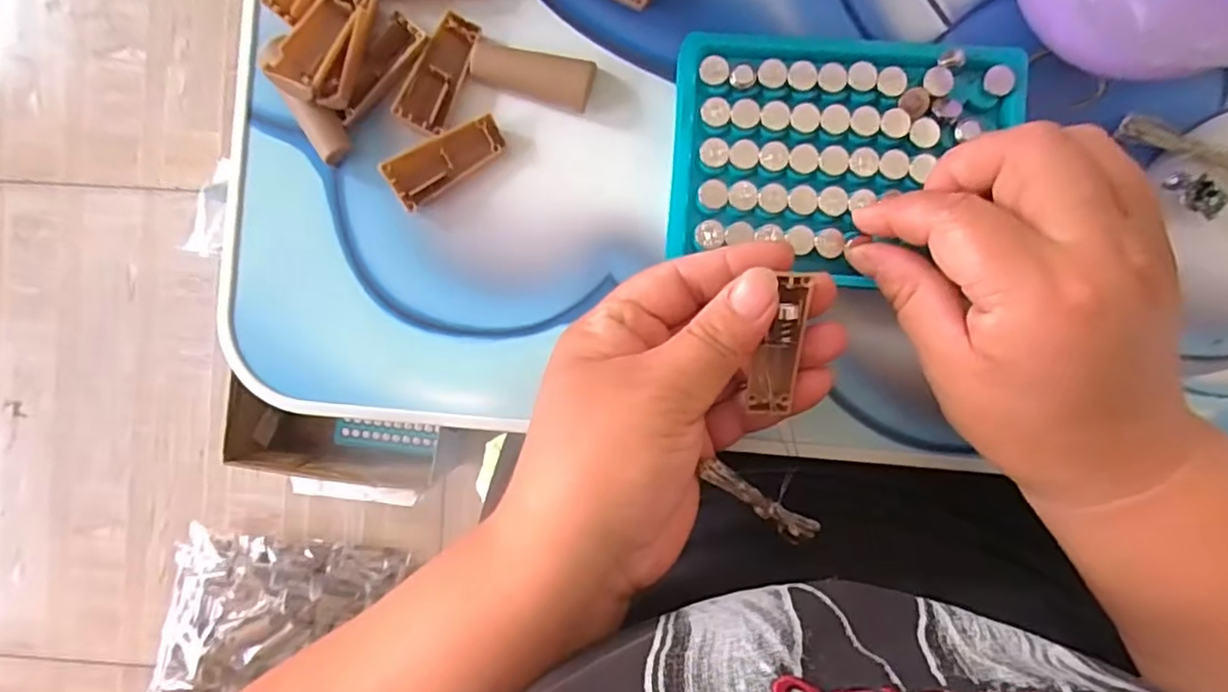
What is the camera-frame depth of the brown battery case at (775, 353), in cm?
22.2
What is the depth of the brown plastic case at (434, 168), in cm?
26.3
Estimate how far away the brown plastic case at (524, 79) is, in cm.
26.5
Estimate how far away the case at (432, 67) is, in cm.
26.3
